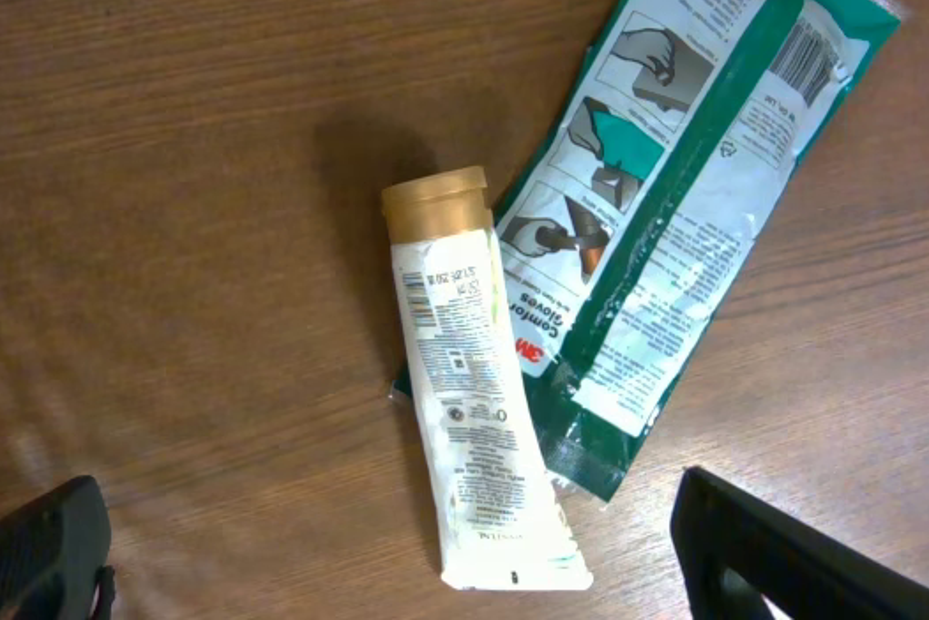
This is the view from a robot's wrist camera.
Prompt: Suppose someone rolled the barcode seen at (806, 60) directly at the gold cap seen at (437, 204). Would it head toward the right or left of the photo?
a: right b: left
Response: b

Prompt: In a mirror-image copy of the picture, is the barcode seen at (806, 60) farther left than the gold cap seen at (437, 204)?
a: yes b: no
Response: a

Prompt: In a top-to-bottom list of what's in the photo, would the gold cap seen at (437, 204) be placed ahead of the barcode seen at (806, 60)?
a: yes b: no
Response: b

